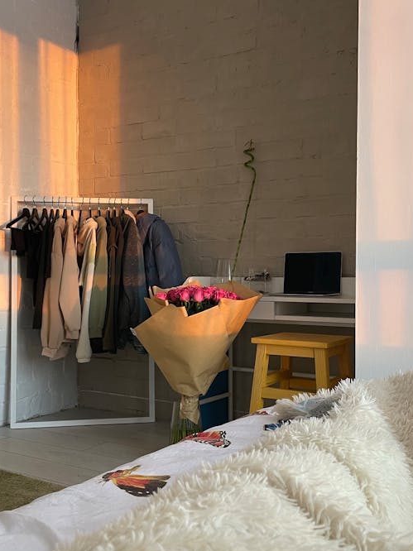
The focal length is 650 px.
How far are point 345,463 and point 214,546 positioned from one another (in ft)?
1.06

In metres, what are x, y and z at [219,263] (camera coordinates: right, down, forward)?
(0.07, -0.07, 3.69)

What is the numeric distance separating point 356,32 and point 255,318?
5.53 feet

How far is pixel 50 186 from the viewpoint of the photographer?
14.8 feet

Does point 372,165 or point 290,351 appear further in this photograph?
point 290,351

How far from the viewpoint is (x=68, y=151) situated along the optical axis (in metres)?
4.67

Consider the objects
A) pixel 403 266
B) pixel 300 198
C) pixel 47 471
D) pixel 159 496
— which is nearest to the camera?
pixel 159 496

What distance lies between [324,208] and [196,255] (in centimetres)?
91

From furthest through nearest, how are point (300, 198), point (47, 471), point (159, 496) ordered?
point (300, 198) > point (47, 471) > point (159, 496)

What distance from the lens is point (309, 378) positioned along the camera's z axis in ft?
11.8

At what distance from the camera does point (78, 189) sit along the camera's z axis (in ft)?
15.6

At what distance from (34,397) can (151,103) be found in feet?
7.04

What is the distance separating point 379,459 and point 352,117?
3127 millimetres

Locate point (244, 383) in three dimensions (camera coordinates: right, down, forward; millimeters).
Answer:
(236, 671, 4025)

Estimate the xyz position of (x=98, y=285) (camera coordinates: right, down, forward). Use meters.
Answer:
(-0.67, 0.06, 3.98)

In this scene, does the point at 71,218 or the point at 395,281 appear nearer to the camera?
the point at 395,281

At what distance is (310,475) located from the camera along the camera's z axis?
0.66 m

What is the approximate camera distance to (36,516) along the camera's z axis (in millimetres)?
933

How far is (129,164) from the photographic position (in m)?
4.49

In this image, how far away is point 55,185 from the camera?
14.9 feet

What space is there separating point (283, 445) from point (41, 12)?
4326 mm

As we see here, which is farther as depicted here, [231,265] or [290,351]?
[231,265]

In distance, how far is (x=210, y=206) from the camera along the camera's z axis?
414 cm
